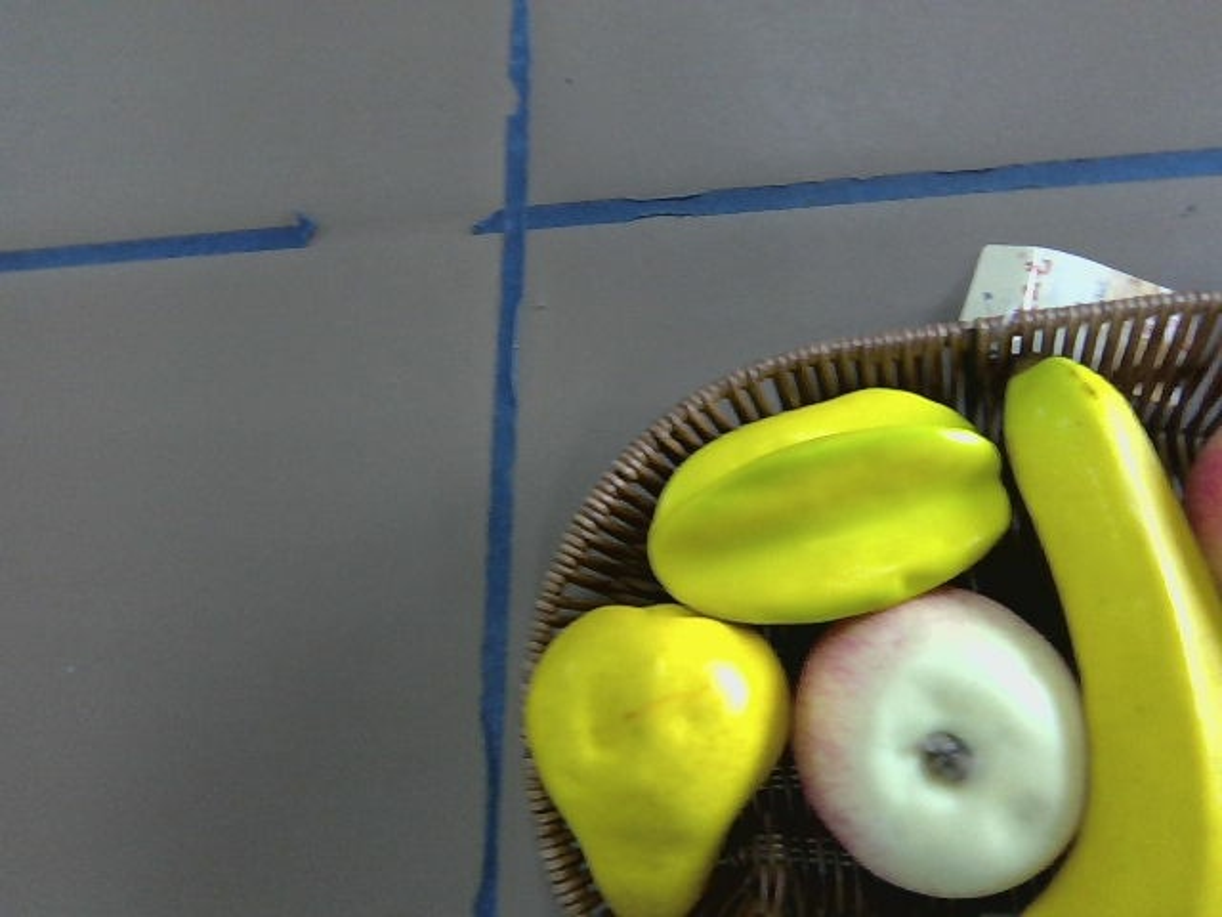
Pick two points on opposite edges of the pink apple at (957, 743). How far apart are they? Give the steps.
Actual size: about 7.3 cm
Opposite edges: (805, 795), (1079, 703)
Apparent size = sqrt((1079 - 805)^2 + (795 - 703)^2) = 289 px
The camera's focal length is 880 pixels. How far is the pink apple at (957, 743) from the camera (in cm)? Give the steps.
Depth = focal length * actual size / apparent size = 880 * 7.3 / 289 = 22.2 cm
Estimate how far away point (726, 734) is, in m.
0.227
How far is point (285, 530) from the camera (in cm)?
35.2
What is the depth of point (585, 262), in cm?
34.5
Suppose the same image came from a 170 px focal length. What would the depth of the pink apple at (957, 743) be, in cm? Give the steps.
Depth = focal length * actual size / apparent size = 170 * 7.3 / 289 = 4.3 cm
